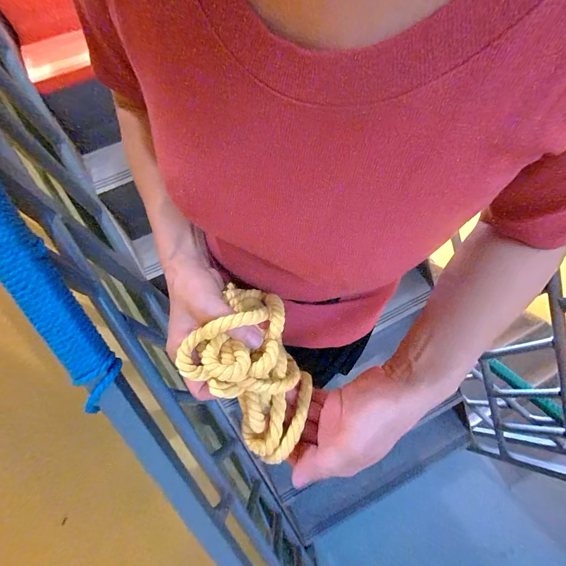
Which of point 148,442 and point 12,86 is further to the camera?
point 12,86

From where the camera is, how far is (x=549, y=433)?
1199mm

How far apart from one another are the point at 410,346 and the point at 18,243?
46.7 cm

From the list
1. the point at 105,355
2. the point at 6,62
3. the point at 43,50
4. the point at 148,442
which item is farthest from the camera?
the point at 43,50

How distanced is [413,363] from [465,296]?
8.1 centimetres

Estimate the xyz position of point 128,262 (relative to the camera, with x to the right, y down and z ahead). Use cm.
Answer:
(-51.8, -6.8, 98.1)

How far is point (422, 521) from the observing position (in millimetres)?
1911

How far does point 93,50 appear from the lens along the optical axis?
0.798 ft

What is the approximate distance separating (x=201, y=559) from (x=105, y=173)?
3.798 ft

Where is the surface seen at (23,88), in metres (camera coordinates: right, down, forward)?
(-0.597, -0.448, 0.674)

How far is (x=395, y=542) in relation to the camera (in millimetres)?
1908

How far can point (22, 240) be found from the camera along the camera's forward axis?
0.365 meters

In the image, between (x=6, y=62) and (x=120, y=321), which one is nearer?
(x=120, y=321)

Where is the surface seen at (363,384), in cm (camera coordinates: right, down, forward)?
(7.6, 9.5, 27.6)

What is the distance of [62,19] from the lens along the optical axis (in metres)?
0.942

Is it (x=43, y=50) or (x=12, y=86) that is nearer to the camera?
(x=12, y=86)

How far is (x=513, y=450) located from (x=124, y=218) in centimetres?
188.5

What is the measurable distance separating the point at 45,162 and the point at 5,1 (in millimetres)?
648

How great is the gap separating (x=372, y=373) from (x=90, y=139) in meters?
1.132

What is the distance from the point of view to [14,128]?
1.813 feet

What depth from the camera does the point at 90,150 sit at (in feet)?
3.179

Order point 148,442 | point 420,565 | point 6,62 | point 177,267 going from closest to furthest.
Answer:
1. point 177,267
2. point 148,442
3. point 6,62
4. point 420,565

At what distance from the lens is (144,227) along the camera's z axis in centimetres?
108.6
